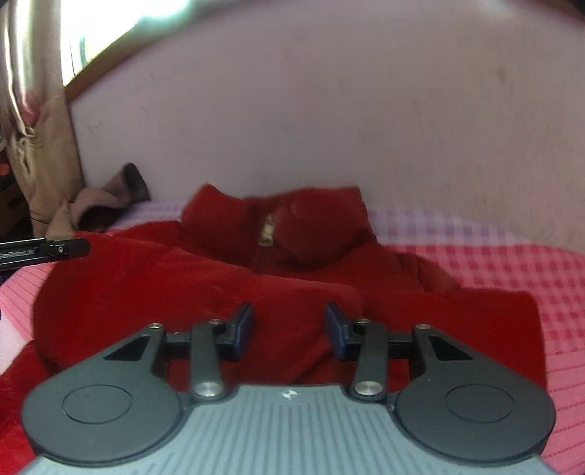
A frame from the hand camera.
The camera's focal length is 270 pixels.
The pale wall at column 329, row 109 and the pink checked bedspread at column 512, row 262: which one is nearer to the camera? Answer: The pink checked bedspread
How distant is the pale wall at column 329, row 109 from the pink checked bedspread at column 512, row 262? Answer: 304 millimeters
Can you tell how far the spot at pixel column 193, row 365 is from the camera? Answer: 66 millimeters
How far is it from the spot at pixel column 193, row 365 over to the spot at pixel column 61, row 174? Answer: 886 millimeters
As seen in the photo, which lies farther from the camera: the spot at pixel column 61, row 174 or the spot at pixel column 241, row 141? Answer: The spot at pixel column 61, row 174
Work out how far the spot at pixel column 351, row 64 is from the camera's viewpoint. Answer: 284 millimeters
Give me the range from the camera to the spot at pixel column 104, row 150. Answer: 563 millimeters
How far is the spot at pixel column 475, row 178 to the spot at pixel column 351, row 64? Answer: 226 millimeters
